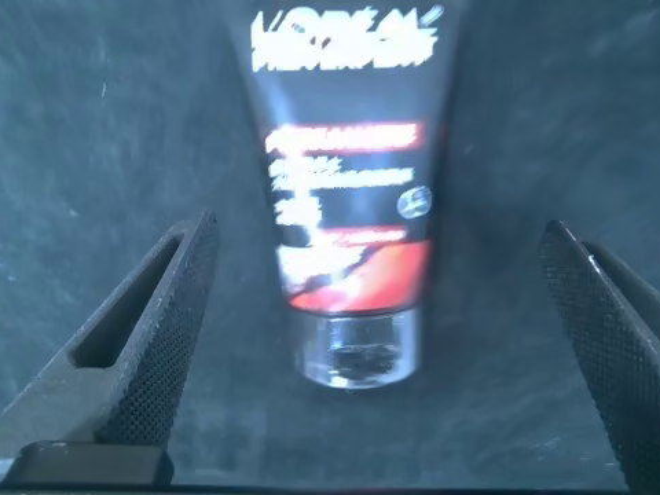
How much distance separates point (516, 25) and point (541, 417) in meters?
0.19

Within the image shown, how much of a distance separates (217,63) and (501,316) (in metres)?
0.15

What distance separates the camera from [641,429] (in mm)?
81

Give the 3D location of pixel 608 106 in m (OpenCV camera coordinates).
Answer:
(0.101, -0.051, 0.157)

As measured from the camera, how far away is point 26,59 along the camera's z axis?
0.15 meters

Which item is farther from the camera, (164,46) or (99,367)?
(164,46)

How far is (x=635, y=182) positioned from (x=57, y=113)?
0.708 ft

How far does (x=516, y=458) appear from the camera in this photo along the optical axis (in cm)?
24.5

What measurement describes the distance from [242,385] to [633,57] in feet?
0.68

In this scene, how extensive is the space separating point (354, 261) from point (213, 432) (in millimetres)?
141

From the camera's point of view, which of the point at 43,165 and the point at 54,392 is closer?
the point at 54,392

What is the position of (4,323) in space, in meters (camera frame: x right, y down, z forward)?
(-0.138, 0.033, 0.194)

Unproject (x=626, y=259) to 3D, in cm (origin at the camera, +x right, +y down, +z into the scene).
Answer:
(12.8, 0.5, 18.6)

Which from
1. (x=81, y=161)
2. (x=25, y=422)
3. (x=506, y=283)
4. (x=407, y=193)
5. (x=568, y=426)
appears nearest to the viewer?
(x=25, y=422)

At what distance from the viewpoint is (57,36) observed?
0.15 metres

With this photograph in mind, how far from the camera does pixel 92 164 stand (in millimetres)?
164

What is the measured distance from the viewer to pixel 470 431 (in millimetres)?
234

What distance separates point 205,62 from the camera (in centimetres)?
15.0

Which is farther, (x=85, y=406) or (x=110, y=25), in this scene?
(x=110, y=25)

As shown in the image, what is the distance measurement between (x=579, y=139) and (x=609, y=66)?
1.02 inches

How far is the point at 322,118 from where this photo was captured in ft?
0.46

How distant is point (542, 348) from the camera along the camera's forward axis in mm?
208

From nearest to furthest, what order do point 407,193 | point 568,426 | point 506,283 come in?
point 407,193 < point 506,283 < point 568,426
